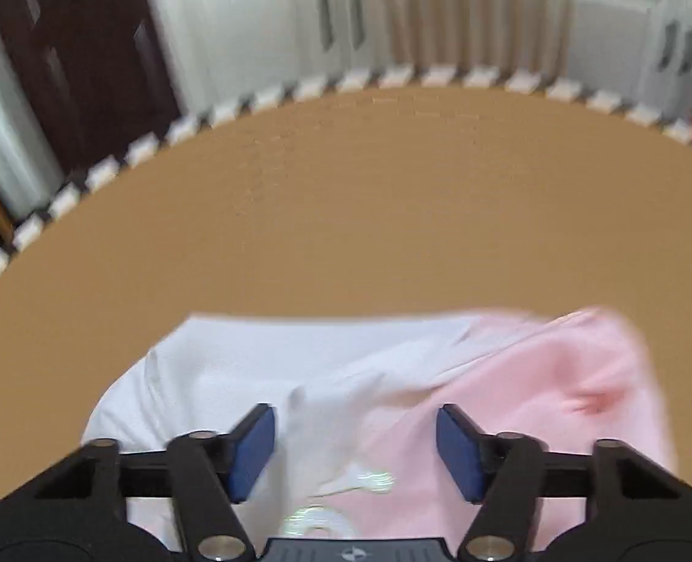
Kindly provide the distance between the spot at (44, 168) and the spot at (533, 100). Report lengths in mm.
2195 mm.
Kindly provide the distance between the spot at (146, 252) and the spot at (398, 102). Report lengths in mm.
273 mm.
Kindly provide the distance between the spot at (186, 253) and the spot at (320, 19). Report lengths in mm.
914 mm.
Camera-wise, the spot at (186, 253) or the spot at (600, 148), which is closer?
The spot at (186, 253).
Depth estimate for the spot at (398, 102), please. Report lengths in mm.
426 mm.
